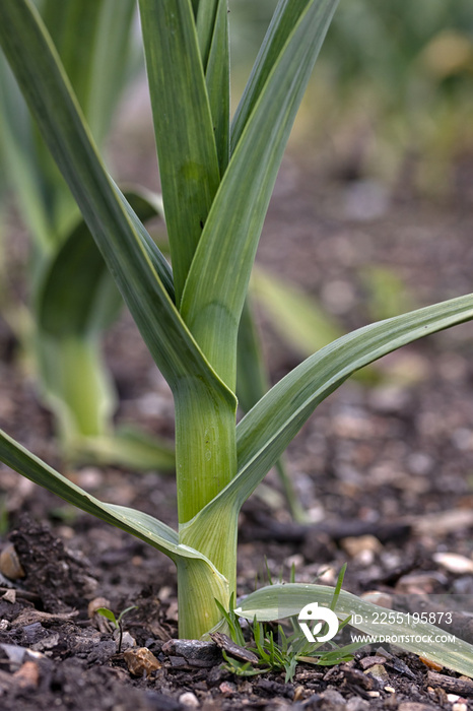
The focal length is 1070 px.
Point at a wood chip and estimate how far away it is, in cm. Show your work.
Pixel: (233, 648)
Endpoints: (211, 634), (257, 662)
Size in the image = √((257 - 211)² + (662 - 634)²) = 54 px
Actual size ≈ 2.7 cm
Distance = focal length × actual size / size in the image = 1070 × 2.7 / 54 = 53.5 cm
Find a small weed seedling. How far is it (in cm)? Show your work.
Pixel: (284, 644)
Endpoints: (222, 651), (359, 644)
Size in the image = √((359 - 222)² + (651 - 644)²) = 137 px
Actual size ≈ 7.1 cm
Distance = focal length × actual size / size in the image = 1070 × 7.1 / 137 = 55.5 cm
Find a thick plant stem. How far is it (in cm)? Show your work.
Pixel: (195, 494)
Endpoints: (199, 380), (205, 632)
Size in the image = √((205 - 199)² + (632 - 380)²) = 252 px
Actual size ≈ 12.7 cm
Distance = focal length × actual size / size in the image = 1070 × 12.7 / 252 = 53.9 cm
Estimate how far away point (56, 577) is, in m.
0.630
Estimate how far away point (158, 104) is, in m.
0.512
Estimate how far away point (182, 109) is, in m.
0.509
